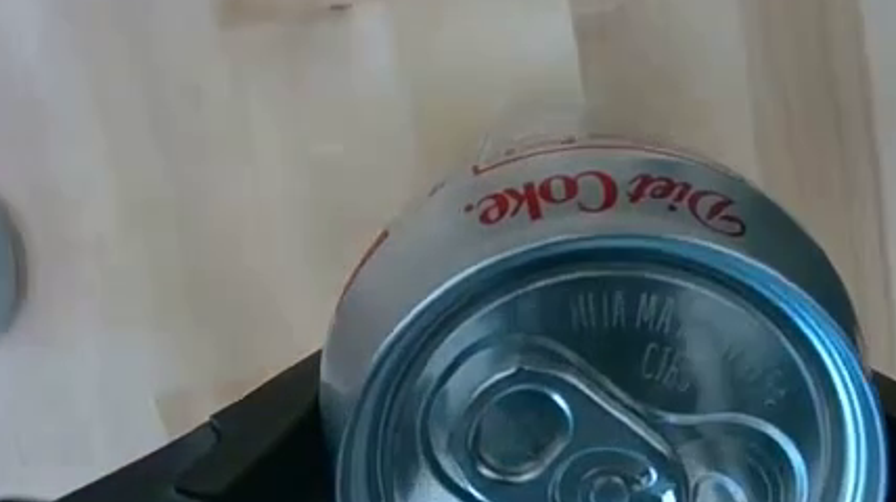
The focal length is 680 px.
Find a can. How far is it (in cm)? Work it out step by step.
Position in the image: (601, 404)
Edge pixels: (323, 376), (867, 376)
Size in pixels = 867 − 323 = 544 px
Real size ≈ 5.7 cm
Distance = focal length × real size ÷ size in pixels = 680 × 5.7 ÷ 544 = 7.1 cm
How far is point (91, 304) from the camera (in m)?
0.18
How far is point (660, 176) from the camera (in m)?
0.07
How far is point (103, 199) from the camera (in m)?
0.17
